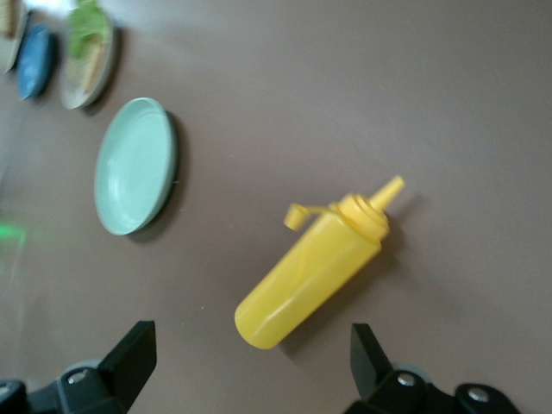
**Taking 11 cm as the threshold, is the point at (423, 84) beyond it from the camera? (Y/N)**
Y

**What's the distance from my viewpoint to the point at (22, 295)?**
75.2 cm

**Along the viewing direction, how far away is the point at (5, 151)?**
100.4 cm

